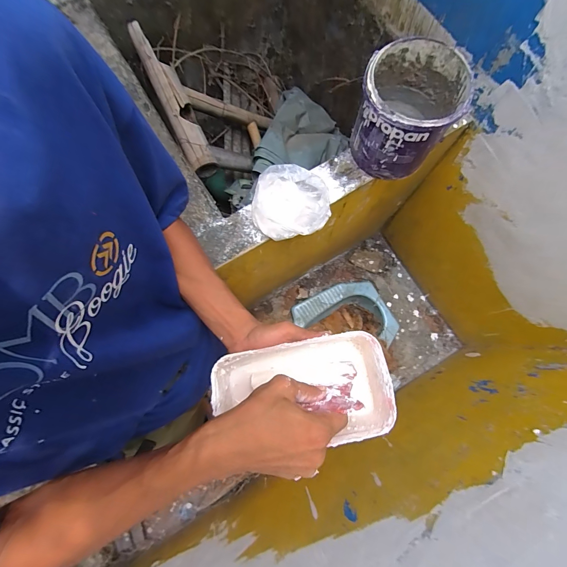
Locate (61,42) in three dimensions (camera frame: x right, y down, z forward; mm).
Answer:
(-139, -151, 195)

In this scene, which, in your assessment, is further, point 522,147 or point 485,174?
point 485,174

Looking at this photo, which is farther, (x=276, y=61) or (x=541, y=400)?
(x=276, y=61)

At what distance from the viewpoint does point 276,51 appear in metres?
1.305

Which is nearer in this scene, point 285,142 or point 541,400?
point 541,400

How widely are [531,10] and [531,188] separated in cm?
33.4

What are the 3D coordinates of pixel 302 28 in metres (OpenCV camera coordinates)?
(0.070, -0.918, 1.121)

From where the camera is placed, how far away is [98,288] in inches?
11.18

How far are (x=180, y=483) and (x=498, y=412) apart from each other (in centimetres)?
80.2

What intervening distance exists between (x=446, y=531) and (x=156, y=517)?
123.6 cm

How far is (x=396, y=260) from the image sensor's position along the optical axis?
139.9 cm

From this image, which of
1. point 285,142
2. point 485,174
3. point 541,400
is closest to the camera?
point 541,400

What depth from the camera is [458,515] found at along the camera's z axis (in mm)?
553

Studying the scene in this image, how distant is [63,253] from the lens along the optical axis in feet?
0.761

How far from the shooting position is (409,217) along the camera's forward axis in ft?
3.844

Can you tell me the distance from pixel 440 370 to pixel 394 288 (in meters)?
0.380

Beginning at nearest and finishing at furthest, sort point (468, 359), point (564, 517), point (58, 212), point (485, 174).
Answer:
point (58, 212), point (564, 517), point (485, 174), point (468, 359)

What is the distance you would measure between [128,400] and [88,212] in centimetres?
25.4

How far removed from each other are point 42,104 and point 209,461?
28.3 cm

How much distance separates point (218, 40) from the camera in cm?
109.1

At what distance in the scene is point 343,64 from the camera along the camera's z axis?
3.383 ft

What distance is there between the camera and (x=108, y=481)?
0.914 feet

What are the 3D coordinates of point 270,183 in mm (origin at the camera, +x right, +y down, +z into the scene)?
(-27, -217, 677)
